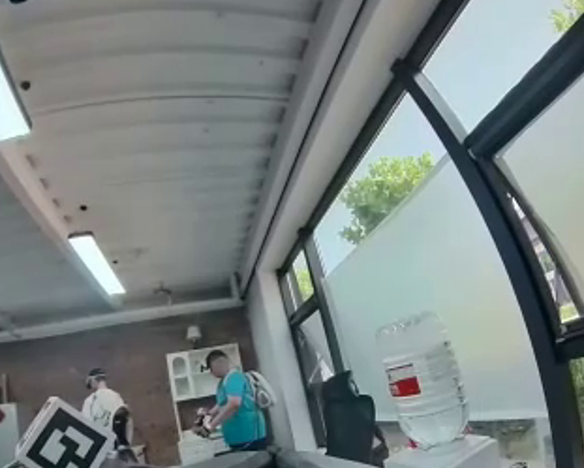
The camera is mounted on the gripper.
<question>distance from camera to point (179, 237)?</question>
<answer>Around 3.36 meters</answer>
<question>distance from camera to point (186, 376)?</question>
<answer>Around 3.92 meters</answer>
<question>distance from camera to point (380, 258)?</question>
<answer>Around 2.09 meters</answer>
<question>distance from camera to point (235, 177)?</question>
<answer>Around 2.82 meters</answer>
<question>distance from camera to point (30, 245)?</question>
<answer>Around 2.51 meters</answer>
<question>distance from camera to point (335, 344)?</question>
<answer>Around 2.53 meters</answer>
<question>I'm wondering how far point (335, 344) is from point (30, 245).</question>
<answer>Around 3.50 meters</answer>
